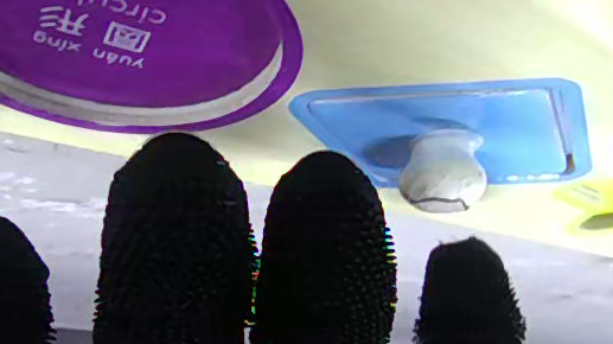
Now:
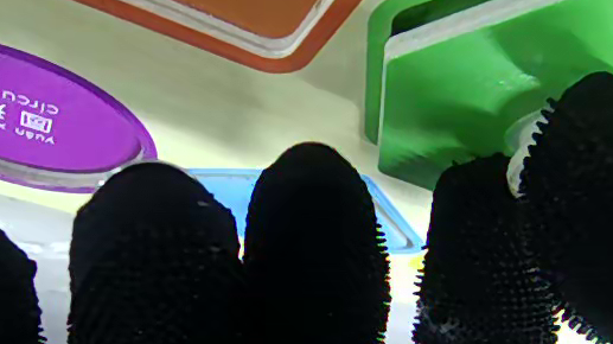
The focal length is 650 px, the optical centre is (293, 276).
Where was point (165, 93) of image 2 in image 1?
out of view
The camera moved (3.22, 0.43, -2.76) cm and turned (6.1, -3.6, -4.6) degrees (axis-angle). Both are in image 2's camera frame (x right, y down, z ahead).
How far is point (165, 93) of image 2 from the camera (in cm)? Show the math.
Match in image 1: out of view, so can't triangulate
Estimated depth ≈ 10.3 cm
